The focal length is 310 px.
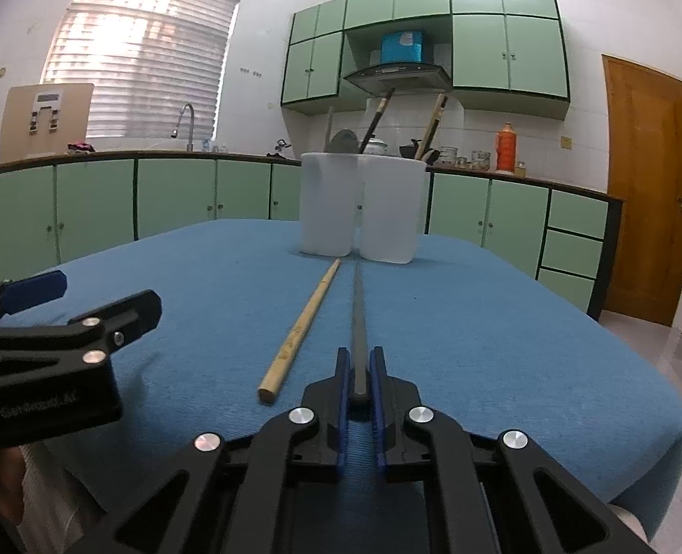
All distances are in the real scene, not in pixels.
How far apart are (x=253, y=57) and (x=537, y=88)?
2205 mm

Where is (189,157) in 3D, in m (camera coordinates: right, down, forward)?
(-0.814, -0.630, 1.395)

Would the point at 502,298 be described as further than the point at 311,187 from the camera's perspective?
No

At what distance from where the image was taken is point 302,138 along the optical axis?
281.4cm

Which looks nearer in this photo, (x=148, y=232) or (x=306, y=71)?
(x=148, y=232)

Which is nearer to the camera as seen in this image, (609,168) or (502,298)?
(502,298)

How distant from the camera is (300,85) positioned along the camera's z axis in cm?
229.3

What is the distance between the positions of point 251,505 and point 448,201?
6.234 feet

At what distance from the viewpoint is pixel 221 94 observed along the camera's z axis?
6.386 feet

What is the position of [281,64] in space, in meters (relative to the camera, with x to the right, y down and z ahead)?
(-0.583, -1.976, 2.312)

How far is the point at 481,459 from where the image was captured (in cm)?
5.9

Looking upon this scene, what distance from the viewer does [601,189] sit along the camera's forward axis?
1554mm

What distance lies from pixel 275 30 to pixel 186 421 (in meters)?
3.136

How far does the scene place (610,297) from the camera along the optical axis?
165.1 cm

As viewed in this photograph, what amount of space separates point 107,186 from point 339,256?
4.441 feet

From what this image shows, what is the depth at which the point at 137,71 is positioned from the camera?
4.367 feet

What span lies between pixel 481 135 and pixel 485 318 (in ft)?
7.631

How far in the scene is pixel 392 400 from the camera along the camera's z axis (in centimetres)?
8.5

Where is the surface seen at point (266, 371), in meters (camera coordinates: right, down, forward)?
(-0.034, 0.043, 0.131)

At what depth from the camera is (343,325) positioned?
0.183m

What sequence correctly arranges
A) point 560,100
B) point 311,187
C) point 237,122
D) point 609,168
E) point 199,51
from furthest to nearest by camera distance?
point 237,122 > point 199,51 > point 609,168 > point 560,100 > point 311,187

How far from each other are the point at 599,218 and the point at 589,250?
0.198m

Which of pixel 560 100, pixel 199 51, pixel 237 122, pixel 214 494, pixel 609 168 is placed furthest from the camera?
pixel 237 122
